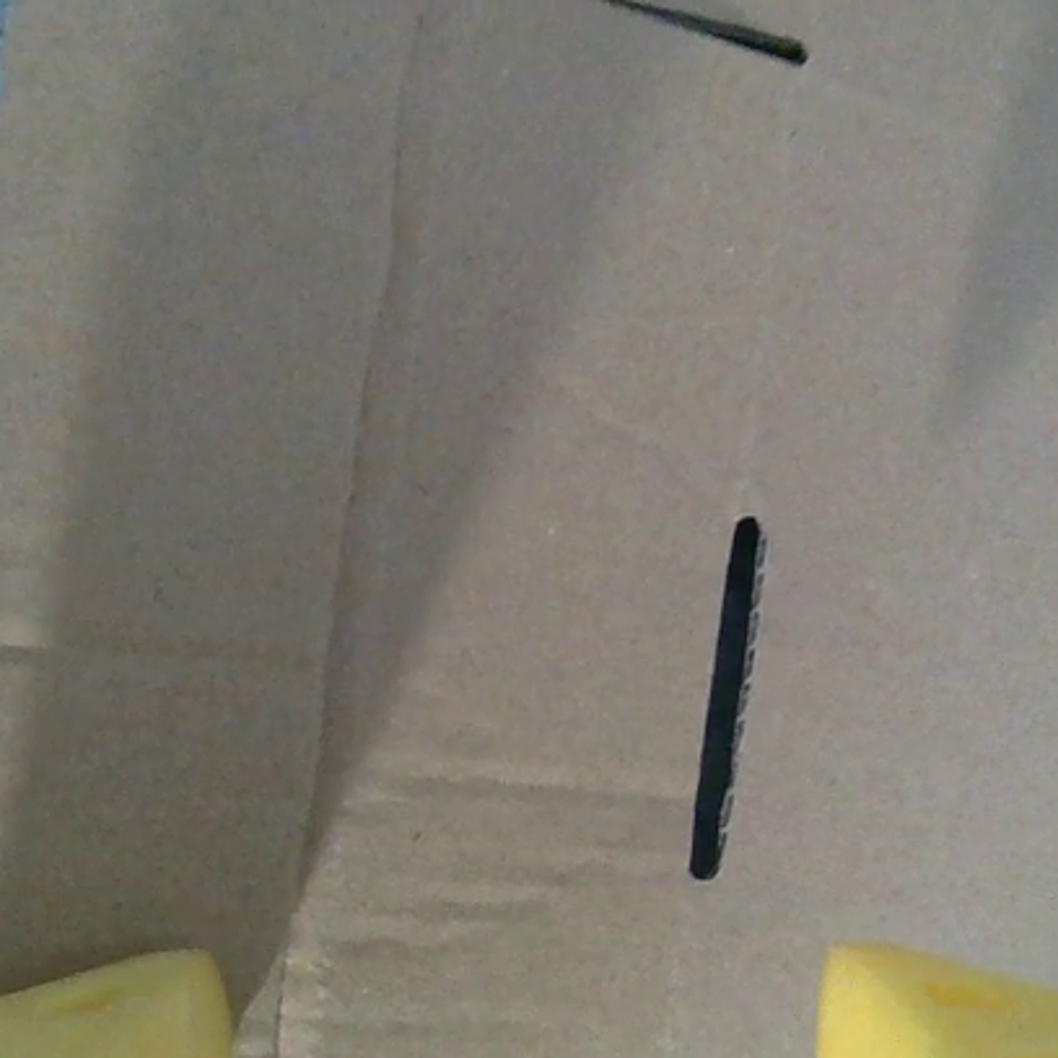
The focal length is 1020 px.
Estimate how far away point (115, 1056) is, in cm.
7.2
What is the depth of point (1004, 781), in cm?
13.4
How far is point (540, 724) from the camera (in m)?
0.11
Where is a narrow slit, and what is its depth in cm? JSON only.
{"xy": [722, 698], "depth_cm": 11.5}
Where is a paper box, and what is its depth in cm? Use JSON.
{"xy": [512, 519], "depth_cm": 10.5}
